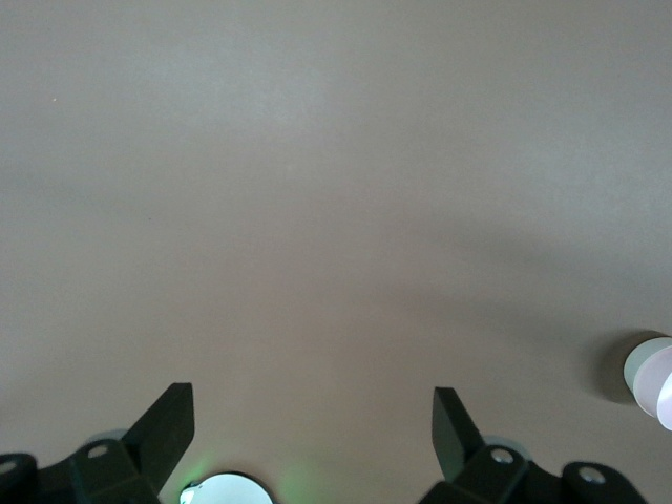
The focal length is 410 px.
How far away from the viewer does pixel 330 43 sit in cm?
52.5

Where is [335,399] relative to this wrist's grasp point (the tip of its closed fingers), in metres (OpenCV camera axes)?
(0.004, 0.165, 0.481)

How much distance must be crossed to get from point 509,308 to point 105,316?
623 millimetres

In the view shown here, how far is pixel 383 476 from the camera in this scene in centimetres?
67.1

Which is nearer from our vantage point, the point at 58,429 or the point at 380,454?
the point at 380,454

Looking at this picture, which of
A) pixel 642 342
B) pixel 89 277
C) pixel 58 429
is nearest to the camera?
pixel 642 342

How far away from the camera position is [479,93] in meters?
0.525

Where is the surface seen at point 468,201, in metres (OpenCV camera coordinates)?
(0.178, -0.076, 0.557)

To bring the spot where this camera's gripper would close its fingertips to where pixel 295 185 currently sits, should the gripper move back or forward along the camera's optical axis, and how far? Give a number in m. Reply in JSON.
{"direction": "forward", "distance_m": 0.407}

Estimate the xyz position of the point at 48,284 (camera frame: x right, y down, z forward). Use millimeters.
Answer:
(-461, 44, 640)

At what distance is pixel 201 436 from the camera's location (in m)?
0.683

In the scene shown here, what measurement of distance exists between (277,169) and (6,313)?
1.681 ft

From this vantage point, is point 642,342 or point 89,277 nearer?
point 642,342

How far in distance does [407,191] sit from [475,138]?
0.366 ft

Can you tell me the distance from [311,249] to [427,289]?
0.586 feet

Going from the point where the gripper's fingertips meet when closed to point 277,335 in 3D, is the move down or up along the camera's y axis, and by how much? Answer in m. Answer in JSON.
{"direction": "down", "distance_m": 0.059}

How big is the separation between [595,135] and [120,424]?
0.854 meters

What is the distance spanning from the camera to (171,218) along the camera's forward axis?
1.962 feet

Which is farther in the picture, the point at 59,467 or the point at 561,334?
the point at 561,334

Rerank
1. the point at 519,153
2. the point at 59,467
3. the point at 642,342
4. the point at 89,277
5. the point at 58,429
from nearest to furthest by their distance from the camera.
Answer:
the point at 59,467 < the point at 519,153 < the point at 642,342 < the point at 89,277 < the point at 58,429

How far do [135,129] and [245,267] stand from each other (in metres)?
0.247

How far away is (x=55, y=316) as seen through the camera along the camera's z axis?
65.2 centimetres

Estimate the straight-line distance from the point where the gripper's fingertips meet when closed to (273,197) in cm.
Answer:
44.7

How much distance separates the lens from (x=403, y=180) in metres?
0.558

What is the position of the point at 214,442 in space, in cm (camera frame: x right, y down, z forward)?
(-21.1, 31.5, 68.4)

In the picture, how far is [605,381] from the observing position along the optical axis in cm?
60.1

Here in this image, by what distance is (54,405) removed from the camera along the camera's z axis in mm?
693
